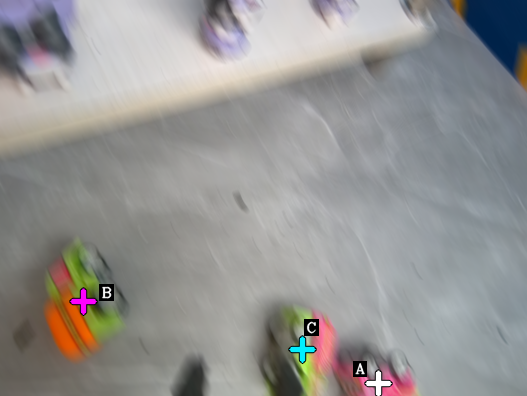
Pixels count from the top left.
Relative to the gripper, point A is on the right.
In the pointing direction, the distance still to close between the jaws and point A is 5.9 centimetres.
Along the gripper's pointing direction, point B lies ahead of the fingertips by 6.4 centimetres.
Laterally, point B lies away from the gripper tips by 8.3 centimetres left.
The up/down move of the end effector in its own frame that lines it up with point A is 9.1 centimetres down.
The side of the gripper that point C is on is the right.
